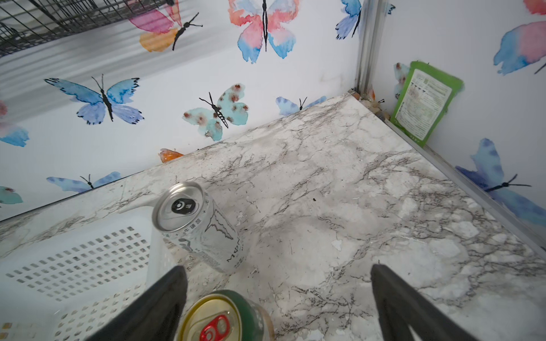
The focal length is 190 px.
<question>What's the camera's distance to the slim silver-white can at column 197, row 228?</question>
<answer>18.5 centimeters</answer>
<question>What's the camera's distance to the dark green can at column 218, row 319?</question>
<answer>15.4 centimeters</answer>
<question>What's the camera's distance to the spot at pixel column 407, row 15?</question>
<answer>36.1 centimeters</answer>
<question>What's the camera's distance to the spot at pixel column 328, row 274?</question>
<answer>26.1 centimeters</answer>
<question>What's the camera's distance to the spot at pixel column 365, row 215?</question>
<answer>29.9 centimeters</answer>
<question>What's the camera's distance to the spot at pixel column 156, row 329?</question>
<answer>7.8 centimeters</answer>
